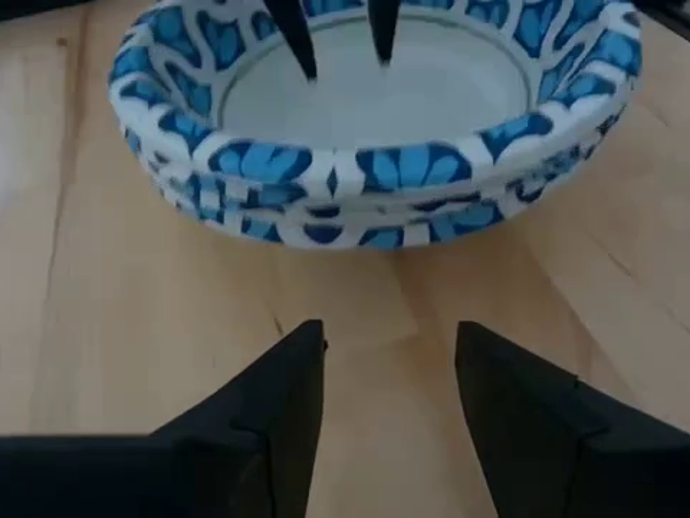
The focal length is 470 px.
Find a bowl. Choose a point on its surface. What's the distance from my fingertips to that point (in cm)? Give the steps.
Where the fingertips would meet: pixel (401, 345), depth ~ 11.0 cm
Bowl: pixel (381, 157), depth ~ 11.1 cm
Ahead = object depth - fingertip depth = 11.1 - 11.0 = 0.1 cm
Right of the fingertips ~ -0.5 cm
Down from the fingertips ~ -4.4 cm
Distance = sqrt(ahead**2 + right**2 + down**2) = sqrt(0.1**2 + (-0.5)**2 + (-4.4)**2) = 4.4 cm
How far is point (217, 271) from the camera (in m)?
0.185
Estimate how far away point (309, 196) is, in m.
0.110
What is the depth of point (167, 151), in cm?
12.0
